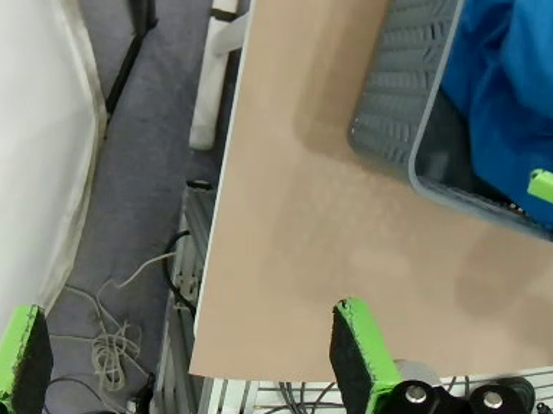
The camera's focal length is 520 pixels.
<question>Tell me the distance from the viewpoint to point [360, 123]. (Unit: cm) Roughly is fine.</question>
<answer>Roughly 41 cm.</answer>
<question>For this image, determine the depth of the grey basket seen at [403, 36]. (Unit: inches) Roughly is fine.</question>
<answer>Close to 15 in.</answer>
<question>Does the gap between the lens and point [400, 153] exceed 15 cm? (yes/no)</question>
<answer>yes</answer>
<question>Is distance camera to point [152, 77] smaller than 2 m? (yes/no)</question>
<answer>yes</answer>
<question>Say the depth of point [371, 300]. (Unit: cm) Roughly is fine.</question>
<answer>Its depth is about 49 cm.</answer>
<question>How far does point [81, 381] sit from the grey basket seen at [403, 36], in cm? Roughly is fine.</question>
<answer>Best guess: 135 cm.</answer>
